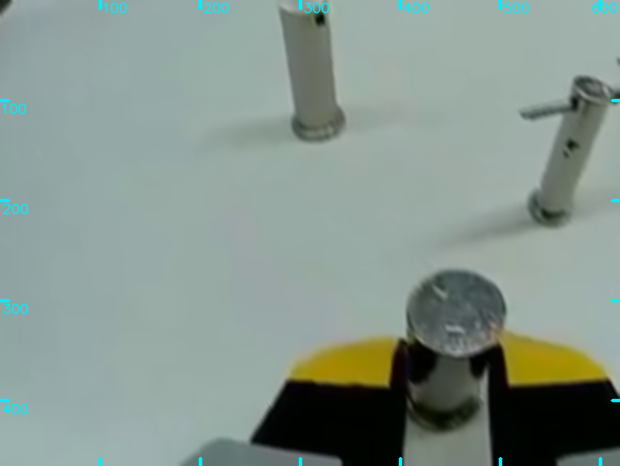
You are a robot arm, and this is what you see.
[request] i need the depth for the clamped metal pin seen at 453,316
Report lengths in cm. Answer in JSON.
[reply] {"answer_cm": 8.9}
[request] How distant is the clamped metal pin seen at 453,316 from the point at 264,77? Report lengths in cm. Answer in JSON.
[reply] {"answer_cm": 19.3}
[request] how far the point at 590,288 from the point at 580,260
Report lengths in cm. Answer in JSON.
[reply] {"answer_cm": 1.3}
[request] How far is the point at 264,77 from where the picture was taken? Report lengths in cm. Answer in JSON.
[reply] {"answer_cm": 24.4}
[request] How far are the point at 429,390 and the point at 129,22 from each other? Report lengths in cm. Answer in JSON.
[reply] {"answer_cm": 32.9}
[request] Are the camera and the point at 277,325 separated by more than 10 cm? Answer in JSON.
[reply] {"answer": true}
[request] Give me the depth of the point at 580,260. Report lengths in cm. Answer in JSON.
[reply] {"answer_cm": 15.3}
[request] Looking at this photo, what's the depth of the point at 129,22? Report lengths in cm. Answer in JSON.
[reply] {"answer_cm": 31.1}
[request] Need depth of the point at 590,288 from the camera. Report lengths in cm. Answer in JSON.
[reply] {"answer_cm": 14.5}
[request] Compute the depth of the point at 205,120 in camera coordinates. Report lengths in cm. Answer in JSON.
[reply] {"answer_cm": 22.9}
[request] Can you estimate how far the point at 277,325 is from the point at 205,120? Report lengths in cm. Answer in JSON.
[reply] {"answer_cm": 11.8}
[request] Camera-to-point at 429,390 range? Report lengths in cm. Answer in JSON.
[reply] {"answer_cm": 10.5}
